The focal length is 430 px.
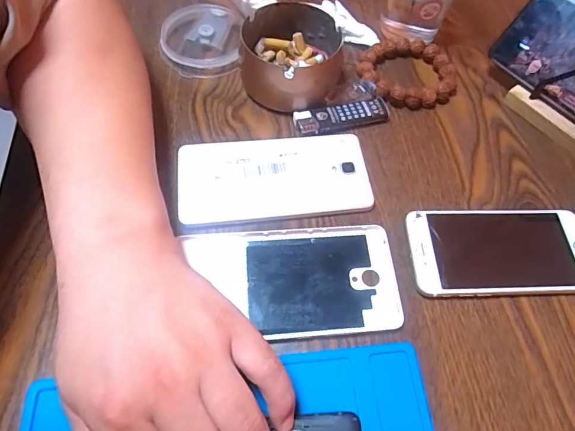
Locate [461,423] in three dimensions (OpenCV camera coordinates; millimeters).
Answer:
(103, 123, 248)

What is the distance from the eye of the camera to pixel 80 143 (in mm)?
268

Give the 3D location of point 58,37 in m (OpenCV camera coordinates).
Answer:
(-0.149, -0.117, 0.290)

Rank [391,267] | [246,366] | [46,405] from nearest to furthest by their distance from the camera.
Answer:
[246,366] < [46,405] < [391,267]

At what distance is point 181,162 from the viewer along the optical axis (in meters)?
0.330

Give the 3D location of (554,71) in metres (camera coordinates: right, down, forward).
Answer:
(0.232, -0.125, 0.357)

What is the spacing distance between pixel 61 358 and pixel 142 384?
5.0 cm

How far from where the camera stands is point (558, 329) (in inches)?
11.00

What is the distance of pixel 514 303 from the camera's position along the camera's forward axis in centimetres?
28.8

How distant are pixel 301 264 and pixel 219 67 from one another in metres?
0.203

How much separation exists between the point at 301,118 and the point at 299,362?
0.197 m

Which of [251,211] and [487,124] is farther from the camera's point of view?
[487,124]

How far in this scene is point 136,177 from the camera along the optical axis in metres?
0.273

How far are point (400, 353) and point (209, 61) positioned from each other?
0.290 meters

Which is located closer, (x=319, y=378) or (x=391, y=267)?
(x=319, y=378)

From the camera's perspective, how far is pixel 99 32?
30.1cm

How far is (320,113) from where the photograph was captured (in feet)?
1.165

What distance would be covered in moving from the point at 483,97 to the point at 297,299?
26.5 cm

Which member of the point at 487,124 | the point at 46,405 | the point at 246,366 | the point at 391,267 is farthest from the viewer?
the point at 487,124

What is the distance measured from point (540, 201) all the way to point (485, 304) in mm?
107

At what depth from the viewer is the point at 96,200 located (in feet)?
0.828

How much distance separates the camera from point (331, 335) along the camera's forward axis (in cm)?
27.2

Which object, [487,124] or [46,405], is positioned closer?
[46,405]
